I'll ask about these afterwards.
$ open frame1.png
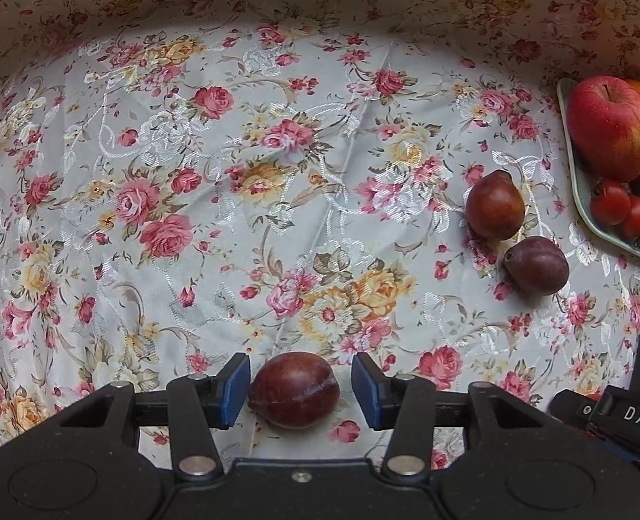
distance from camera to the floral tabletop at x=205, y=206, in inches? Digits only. 7.1
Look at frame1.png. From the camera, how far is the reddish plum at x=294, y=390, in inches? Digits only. 5.6
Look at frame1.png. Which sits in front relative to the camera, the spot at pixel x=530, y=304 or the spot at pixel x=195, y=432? spot at pixel x=195, y=432
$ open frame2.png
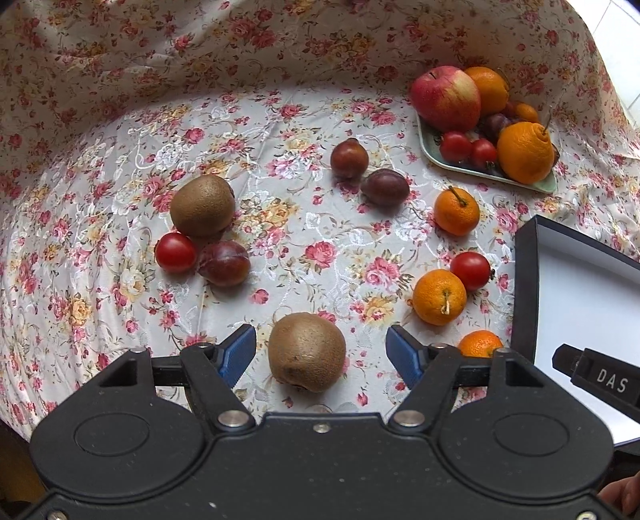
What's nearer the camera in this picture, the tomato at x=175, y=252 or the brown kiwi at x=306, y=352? brown kiwi
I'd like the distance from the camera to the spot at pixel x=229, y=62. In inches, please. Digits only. 12.1
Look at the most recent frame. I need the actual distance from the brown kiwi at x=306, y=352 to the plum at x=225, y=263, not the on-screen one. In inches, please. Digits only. 3.5
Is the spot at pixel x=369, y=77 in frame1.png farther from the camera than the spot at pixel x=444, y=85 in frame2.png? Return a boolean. false
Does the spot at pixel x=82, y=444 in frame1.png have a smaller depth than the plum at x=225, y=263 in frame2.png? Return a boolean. true
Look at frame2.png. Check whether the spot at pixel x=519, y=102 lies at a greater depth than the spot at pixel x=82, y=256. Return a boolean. true
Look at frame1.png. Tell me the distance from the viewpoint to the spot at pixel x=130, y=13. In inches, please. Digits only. 8.1
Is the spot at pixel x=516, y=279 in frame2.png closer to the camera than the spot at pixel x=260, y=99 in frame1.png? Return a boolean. false
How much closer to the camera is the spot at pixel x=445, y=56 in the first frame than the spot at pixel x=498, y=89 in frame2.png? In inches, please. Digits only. 1.5
